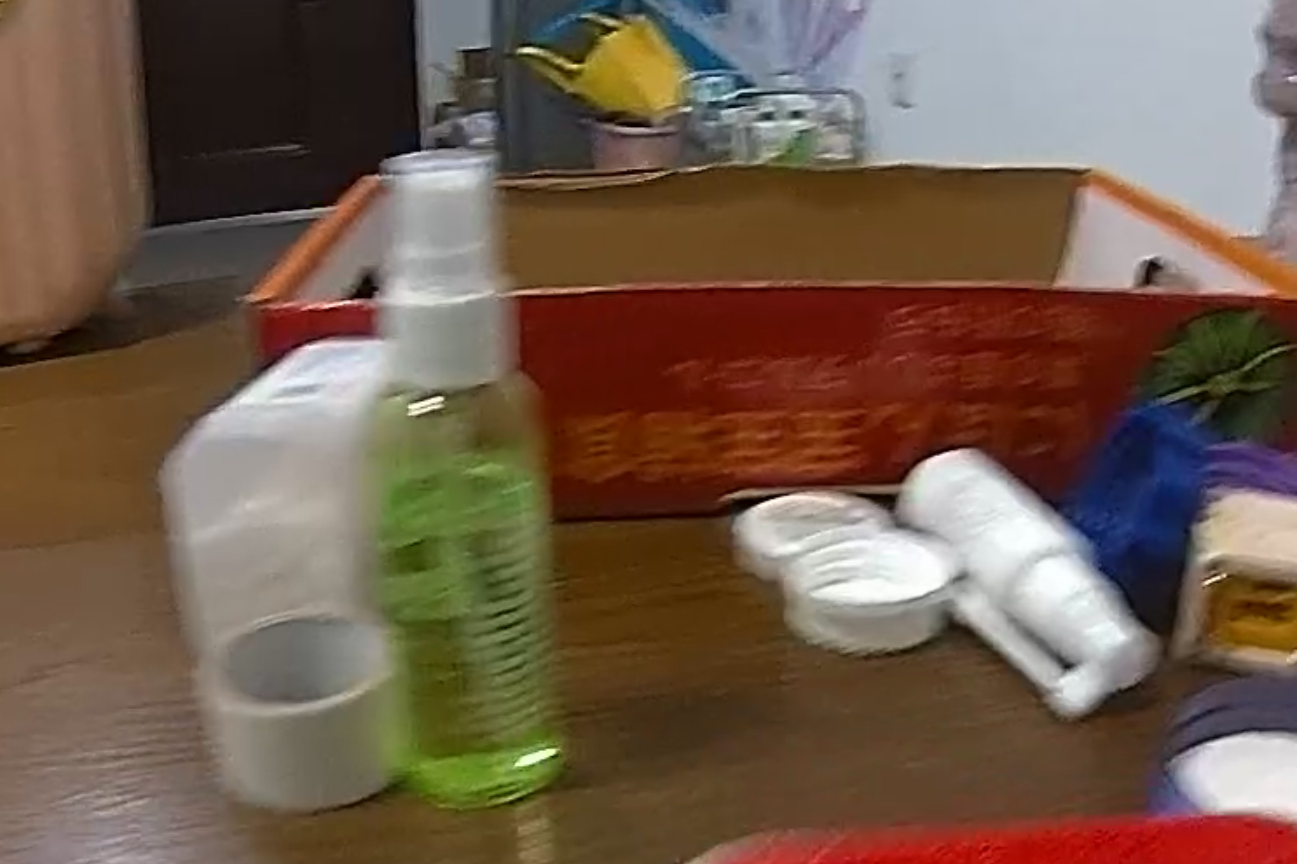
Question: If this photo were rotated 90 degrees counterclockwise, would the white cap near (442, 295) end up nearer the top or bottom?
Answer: bottom

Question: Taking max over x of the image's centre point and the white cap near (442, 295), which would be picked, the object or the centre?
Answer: the centre

